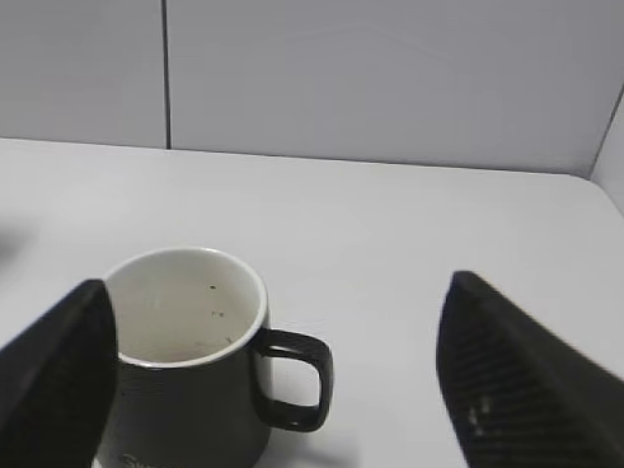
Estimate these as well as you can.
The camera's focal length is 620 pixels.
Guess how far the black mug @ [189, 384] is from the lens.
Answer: As far as I can tell, the black mug @ [189, 384] is 25.0 cm from the camera.
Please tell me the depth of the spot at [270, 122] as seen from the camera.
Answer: In this image, the depth of the spot at [270, 122] is roughly 55.4 cm.
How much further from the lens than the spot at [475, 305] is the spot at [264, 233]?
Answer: Relative to the spot at [475, 305], the spot at [264, 233] is further back by 36.1 cm.
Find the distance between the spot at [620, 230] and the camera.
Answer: Along the camera's viewing axis, the spot at [620, 230] is 50.6 cm out.
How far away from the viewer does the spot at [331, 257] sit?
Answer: Measured from the camera, the spot at [331, 257] is 45.1 cm away.
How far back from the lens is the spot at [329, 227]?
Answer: The spot at [329, 227] is at a depth of 48.2 cm.
